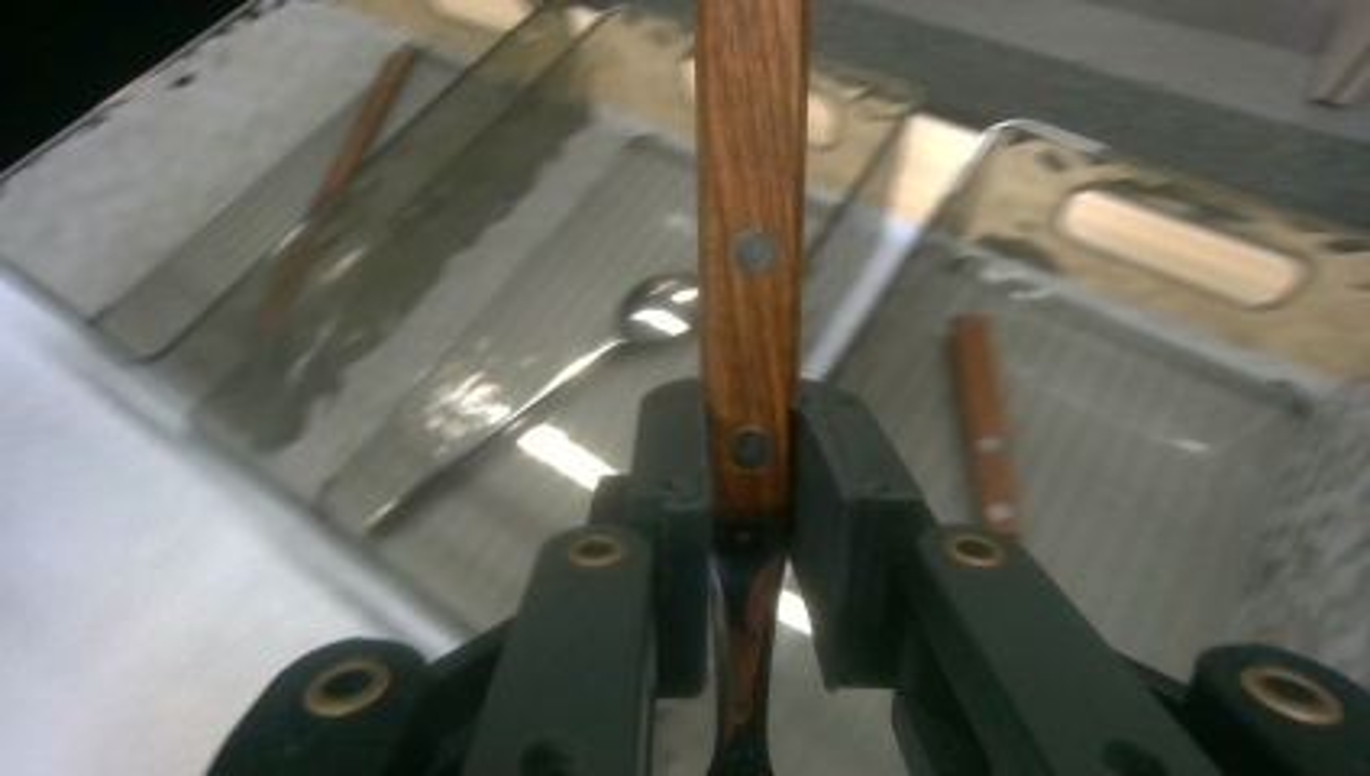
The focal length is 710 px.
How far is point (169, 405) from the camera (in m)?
0.33
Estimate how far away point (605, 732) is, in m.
0.05
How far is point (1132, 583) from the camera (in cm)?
25.4
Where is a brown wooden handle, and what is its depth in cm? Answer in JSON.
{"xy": [738, 166], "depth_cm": 7.8}
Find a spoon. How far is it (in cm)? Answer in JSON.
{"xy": [657, 308], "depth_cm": 33.0}
